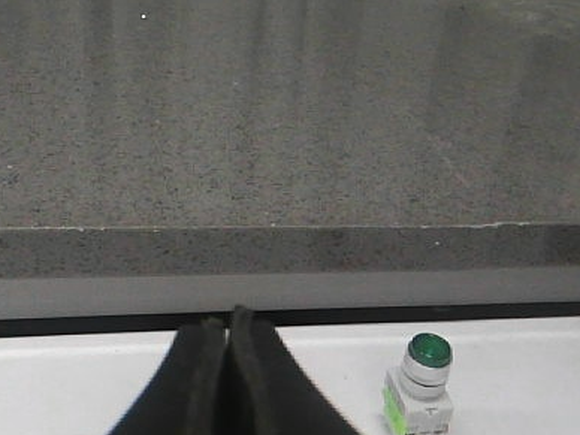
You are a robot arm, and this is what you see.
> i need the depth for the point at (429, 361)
43.6 centimetres.
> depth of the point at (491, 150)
63.8 centimetres.
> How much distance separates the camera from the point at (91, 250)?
48.0 centimetres.
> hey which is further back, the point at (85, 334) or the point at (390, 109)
The point at (390, 109).
